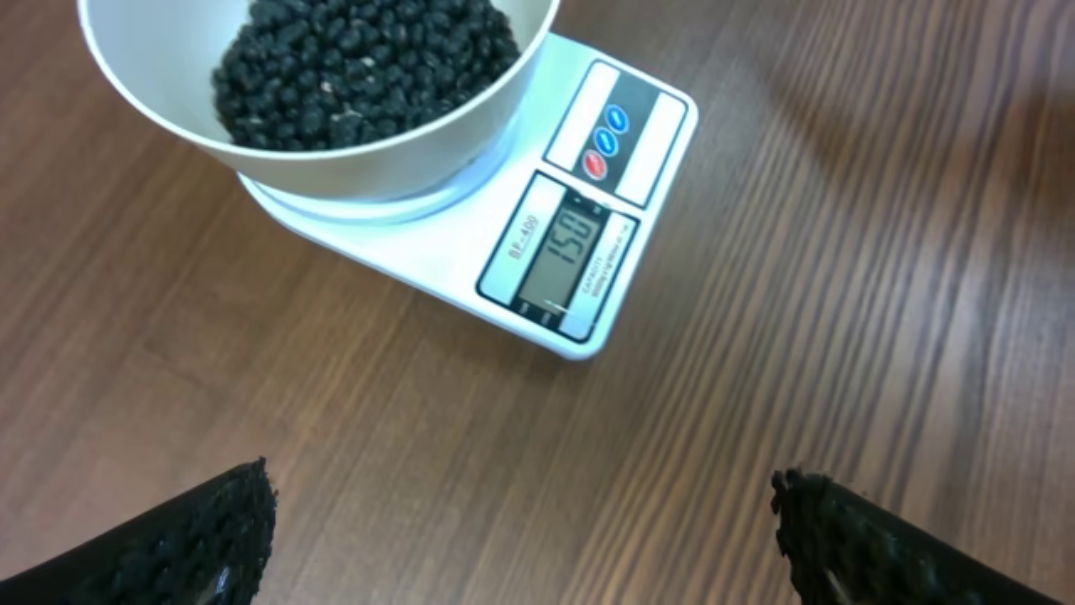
[INFO] width (the display located at (546, 291)): 2.0 centimetres
